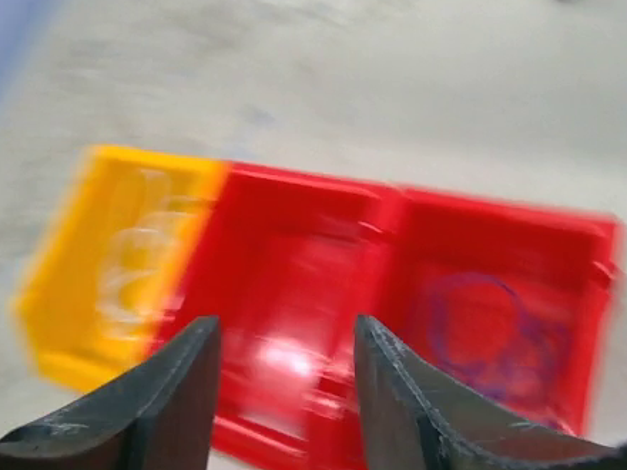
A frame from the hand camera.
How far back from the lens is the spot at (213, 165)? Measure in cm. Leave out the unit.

38.6

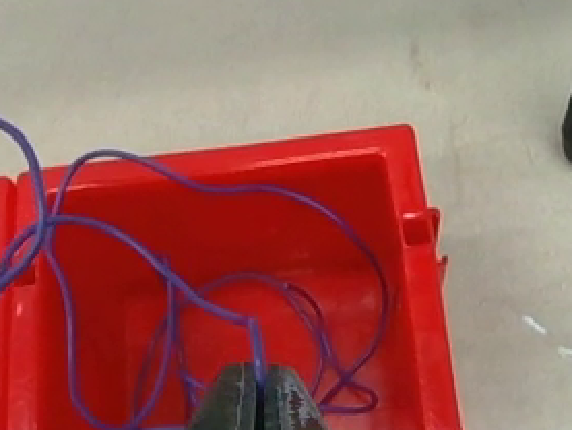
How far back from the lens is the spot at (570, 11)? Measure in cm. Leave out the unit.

34.2

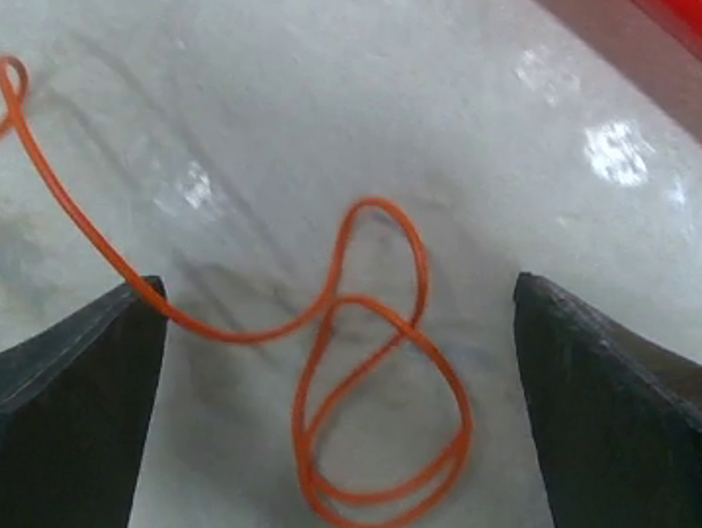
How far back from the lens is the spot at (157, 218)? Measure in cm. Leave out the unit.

16.2

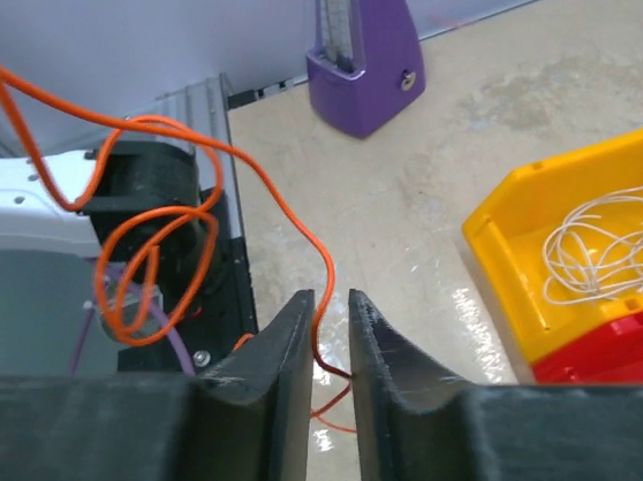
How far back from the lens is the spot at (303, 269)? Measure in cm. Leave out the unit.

41.3

